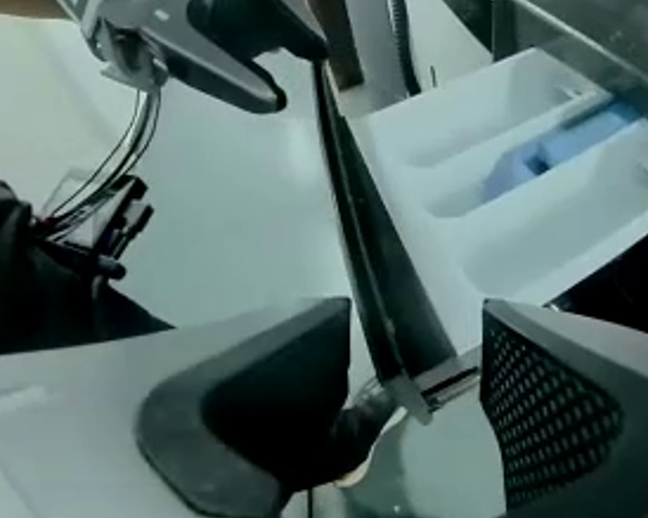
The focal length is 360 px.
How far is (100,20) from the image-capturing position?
17.9 cm

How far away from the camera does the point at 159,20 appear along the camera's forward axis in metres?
0.19

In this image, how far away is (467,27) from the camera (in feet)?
1.48

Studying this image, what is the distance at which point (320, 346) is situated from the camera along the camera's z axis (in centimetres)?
9.2

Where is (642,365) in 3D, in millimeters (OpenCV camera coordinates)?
(58, 26, 54)

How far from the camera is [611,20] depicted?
5.26 inches

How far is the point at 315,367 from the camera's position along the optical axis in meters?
0.09

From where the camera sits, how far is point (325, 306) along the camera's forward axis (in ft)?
0.33

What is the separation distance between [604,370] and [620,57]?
0.17m

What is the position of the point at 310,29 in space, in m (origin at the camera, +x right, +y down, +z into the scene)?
(-0.017, -0.163, 0.227)

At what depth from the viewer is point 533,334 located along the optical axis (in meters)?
0.08

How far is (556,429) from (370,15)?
850 millimetres

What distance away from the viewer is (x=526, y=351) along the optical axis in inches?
3.08

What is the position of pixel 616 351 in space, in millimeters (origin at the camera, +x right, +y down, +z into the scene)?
(56, 23, 60)
